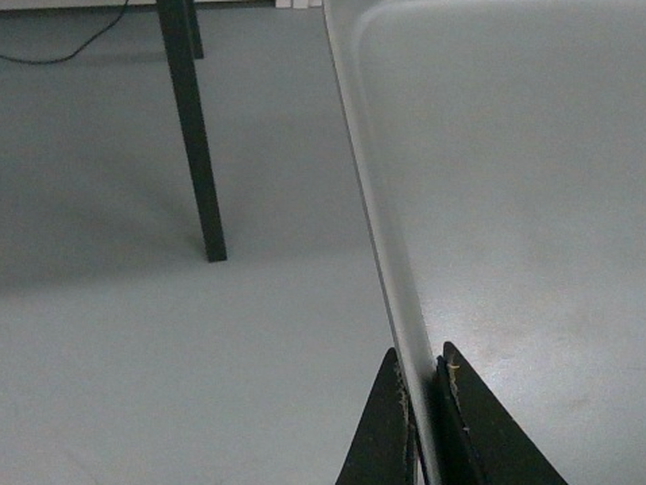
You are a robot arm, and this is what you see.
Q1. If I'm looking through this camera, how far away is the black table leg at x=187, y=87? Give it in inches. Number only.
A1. 33

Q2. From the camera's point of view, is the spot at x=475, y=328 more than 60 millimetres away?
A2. Yes.

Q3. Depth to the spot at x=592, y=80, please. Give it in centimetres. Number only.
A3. 14

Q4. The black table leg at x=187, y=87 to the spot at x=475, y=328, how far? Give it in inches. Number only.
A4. 32

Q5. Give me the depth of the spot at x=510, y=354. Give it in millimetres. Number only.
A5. 103

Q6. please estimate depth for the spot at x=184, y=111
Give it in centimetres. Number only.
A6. 85

